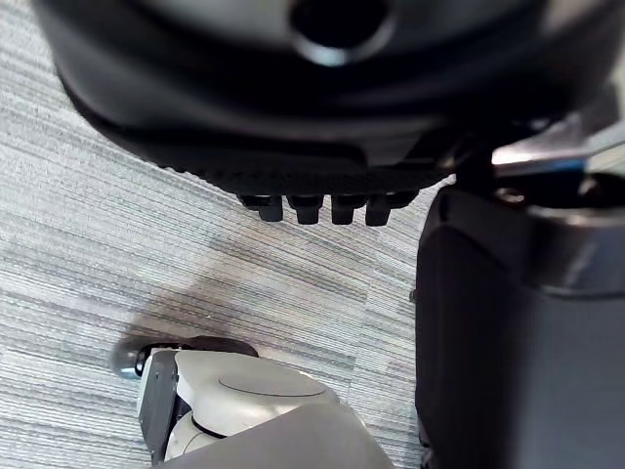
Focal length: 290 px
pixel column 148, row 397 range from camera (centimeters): 32.1
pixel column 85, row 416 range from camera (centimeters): 35.8
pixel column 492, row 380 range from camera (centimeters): 4.6
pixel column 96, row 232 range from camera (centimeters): 38.9
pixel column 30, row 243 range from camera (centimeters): 35.9
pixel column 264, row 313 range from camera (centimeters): 46.2
